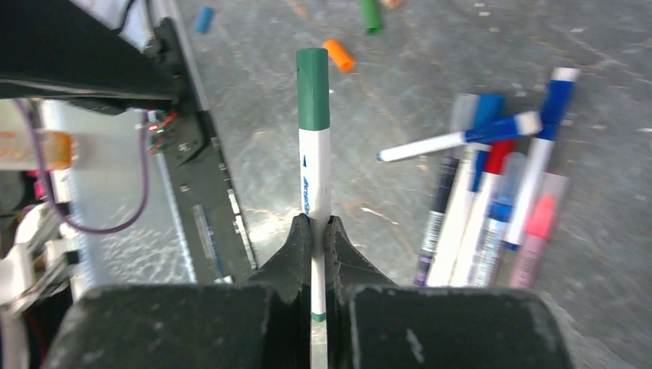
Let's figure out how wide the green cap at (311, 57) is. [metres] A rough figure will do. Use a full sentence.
For the green cap at (311, 57), the width is 0.01 metres.
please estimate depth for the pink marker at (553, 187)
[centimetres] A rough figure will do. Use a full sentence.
Seen from the camera, the pink marker at (553, 187) lies at a depth of 20 centimetres.
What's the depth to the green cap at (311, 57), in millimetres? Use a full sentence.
Seen from the camera, the green cap at (311, 57) lies at a depth of 121 millimetres.
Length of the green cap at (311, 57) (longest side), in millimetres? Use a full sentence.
Based on the photo, the length of the green cap at (311, 57) is estimated at 29 millimetres.
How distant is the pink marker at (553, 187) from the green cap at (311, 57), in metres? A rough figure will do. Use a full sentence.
Going straight from the green cap at (311, 57) to the pink marker at (553, 187) covers 0.17 metres.
